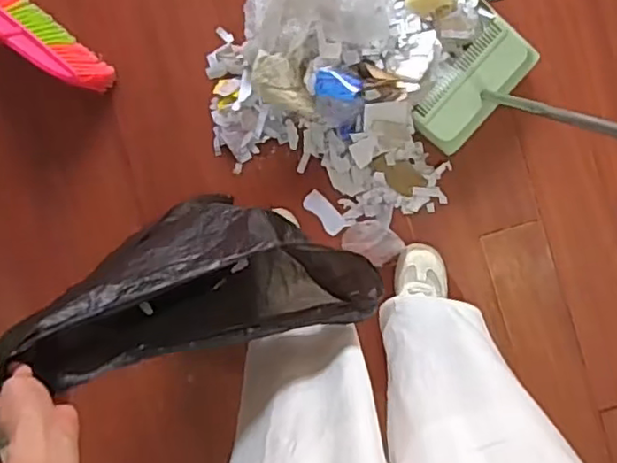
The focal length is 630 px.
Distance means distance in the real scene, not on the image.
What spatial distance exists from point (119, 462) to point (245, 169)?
24.01 inches

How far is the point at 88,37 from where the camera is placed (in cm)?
120.4

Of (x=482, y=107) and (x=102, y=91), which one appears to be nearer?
(x=482, y=107)

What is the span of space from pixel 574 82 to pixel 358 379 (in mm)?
728

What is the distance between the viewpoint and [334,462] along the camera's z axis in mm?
650

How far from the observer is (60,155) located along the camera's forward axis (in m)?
1.264

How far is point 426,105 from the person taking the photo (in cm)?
111.8

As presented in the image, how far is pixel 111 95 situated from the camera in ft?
4.030

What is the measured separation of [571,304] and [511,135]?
350 millimetres

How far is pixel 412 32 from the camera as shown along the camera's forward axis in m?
1.077

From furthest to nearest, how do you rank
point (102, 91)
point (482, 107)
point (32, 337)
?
point (102, 91), point (482, 107), point (32, 337)

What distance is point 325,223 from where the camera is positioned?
1248mm

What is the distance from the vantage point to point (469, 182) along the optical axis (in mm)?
1214

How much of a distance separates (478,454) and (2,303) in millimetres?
1030

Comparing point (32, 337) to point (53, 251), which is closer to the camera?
point (32, 337)

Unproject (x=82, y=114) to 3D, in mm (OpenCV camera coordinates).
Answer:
(-450, -241, 1245)

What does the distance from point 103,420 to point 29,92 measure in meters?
0.647

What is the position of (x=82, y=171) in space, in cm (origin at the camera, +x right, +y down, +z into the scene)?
(-45.2, -13.0, 127.3)

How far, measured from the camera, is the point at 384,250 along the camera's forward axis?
1178 mm

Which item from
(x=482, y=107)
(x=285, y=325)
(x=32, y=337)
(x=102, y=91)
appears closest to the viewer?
(x=32, y=337)

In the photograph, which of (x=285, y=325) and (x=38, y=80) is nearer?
(x=285, y=325)

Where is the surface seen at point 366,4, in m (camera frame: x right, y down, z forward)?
(0.102, -0.394, 1.028)

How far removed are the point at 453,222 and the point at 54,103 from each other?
0.824 metres
